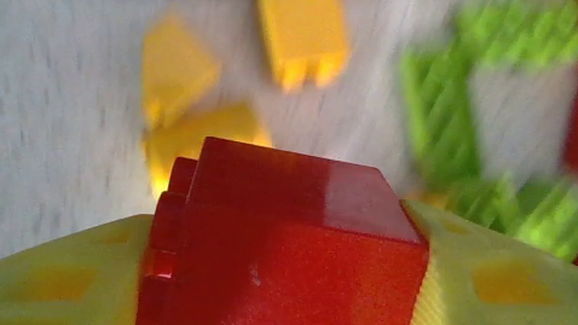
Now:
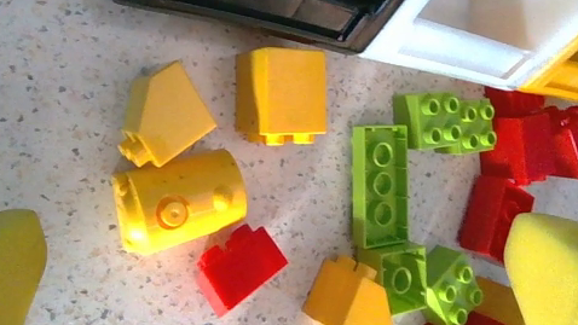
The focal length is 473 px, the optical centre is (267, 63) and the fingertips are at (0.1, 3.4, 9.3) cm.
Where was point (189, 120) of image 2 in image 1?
[190, 65]
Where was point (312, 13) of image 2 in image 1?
out of view
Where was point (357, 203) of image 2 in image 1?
[416, 137]
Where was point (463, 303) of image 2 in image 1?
[569, 238]
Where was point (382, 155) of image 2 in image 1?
[438, 81]
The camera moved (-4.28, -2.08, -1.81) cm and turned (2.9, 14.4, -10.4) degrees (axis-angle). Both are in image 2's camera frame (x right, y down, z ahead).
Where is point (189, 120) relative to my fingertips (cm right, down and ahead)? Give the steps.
Same point in image 1: (190, 65)
Lens distortion: small
With the camera's turn undone = (190, 65) rotated by (-2.9, -14.4, 10.4) degrees = (59, 64)
Shift in x = 59 - 189 = -130 px
Pixels from centre = 59 - 267 = -208 px
Depth = (focal length * move right - pixels from centre * move ahead) / shift = (473 * (-4.28) - (-208) * (-1.81)) / (-130) = (-2024.44 - 376.48) / (-130) = -2400.92 / (-130) = 18.5 cm
Right of the camera = (x - centre x) * depth / focal length = (189 - 267) * 18.5 / 473 = -3.1 cm
Down from the camera = (y - centre y) * depth / focal length = (120 - 63) * 18.5 / 473 = 2.2 cm
Offset = (right, down, depth) - fingertips = (-3.1, 2.2, 18.5) - (0.1, 3.4, 9.3) = (-3.2, -1.2, 9.2) cm
Between the fingers? no
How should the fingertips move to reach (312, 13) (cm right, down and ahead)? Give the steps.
Same point in image 1: out of view, so can't triangulate
Depth by eye: about 20.9 cm
Right of the camera = (x - centre x) * depth / focal length = (312 - 267) * 20.9 / 473 = 2.0 cm
Down from the camera = (y - centre y) * depth / focal length = (13 - 63) * 20.9 / 473 = -2.2 cm
Offset = (right, down, depth) - fingertips = (2.0, -2.2, 20.9) - (0.1, 3.4, 9.3) = (1.9, -5.6, 11.6) cm
Between the fingers? no
